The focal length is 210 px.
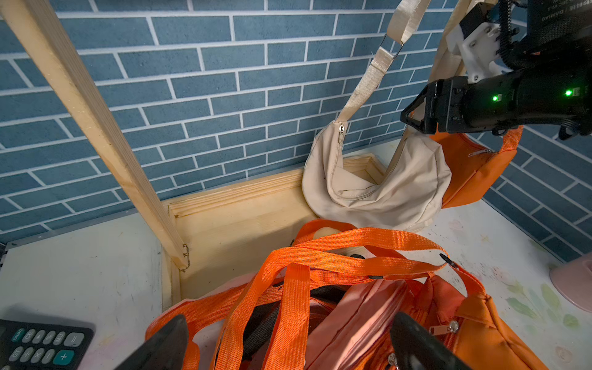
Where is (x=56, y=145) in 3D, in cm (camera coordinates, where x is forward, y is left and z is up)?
(36.7, 41.1, 8.9)

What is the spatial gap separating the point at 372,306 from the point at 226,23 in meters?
0.47

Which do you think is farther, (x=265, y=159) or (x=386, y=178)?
(x=265, y=159)

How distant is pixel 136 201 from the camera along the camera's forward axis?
0.27 metres

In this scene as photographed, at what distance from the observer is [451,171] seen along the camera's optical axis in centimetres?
38.3

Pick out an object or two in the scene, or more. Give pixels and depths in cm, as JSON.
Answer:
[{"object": "orange bag", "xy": [471, 176], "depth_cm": 34.8}]

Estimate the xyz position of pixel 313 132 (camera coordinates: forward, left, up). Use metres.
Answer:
(0.591, -0.067, 0.174)

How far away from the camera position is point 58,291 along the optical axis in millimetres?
370

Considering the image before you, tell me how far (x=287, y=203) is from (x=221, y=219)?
161 mm

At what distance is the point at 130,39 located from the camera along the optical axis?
31.6 cm

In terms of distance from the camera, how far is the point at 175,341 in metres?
0.08

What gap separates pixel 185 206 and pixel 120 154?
220mm

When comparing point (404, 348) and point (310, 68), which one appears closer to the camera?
point (404, 348)

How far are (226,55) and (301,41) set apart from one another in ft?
0.50

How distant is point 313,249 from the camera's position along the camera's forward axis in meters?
0.29

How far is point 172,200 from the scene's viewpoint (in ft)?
1.50

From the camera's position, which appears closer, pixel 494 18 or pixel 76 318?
pixel 494 18

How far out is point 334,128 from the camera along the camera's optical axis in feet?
1.34
